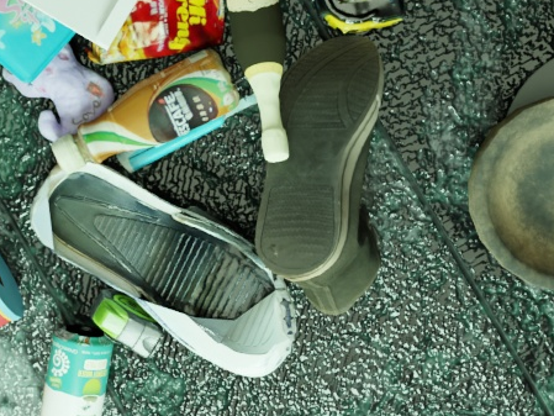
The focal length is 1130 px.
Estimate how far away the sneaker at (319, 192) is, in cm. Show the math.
Edges: (331, 39), (326, 314)
True size across the view ~ 23.7 cm
Apparent size = sqrt((331 - 326)**2 + (314 - 39)**2) = 275 px
Depth = focal length * true size / apparent size = 1130 * 23.7 / 275 = 97.4 cm
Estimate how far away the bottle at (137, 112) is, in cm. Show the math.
Edges: (59, 165), (230, 77)
True size across the view ~ 16.8 cm
Apparent size = sqrt((230 - 59)**2 + (165 - 77)**2) = 192 px
Depth = focal length * true size / apparent size = 1130 * 16.8 / 192 = 98.9 cm
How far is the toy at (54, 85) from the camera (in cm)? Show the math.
Edges: (4, 67), (52, 142)
True size across the view ~ 8.0 cm
Apparent size = sqrt((52 - 4)**2 + (142 - 67)**2) = 89 px
Depth = focal length * true size / apparent size = 1130 * 8.0 / 89 = 101.6 cm
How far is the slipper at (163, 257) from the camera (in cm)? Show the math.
Edges: (49, 175), (292, 348)
True size across the view ~ 26.3 cm
Apparent size = sqrt((292 - 49)**2 + (348 - 175)**2) = 298 px
Depth = focal length * true size / apparent size = 1130 * 26.3 / 298 = 99.7 cm
